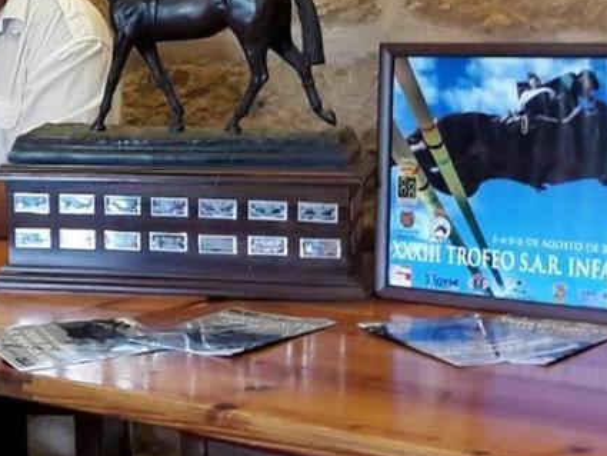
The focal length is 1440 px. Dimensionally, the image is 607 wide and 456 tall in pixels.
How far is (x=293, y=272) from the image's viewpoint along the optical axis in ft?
5.05

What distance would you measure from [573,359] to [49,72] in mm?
1037

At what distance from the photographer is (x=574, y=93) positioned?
4.73ft

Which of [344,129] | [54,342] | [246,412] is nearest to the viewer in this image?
[246,412]

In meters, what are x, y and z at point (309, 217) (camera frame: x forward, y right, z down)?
(1.53, 0.01, -0.01)

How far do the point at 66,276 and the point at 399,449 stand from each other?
0.64 metres

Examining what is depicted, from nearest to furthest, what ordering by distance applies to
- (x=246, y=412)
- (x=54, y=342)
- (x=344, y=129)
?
(x=246, y=412), (x=54, y=342), (x=344, y=129)

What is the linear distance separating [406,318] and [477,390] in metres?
0.27

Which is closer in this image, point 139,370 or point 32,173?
point 139,370

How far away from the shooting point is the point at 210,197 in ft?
5.06

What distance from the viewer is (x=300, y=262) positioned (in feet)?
5.04

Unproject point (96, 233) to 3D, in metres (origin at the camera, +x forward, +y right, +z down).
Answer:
(1.59, -0.23, 0.01)

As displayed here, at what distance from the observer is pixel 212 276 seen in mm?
1555

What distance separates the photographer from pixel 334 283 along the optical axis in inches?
60.3

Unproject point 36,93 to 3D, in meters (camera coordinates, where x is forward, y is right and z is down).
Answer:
(2.06, -0.38, -0.19)

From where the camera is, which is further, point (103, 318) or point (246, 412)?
point (103, 318)

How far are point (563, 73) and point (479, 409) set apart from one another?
44cm

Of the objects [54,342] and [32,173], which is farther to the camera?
[32,173]

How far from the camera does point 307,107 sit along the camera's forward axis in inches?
85.5

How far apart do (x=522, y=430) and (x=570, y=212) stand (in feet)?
1.31

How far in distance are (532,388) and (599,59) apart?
38 centimetres

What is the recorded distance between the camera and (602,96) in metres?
1.42

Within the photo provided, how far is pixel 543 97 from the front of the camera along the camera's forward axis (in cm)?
146
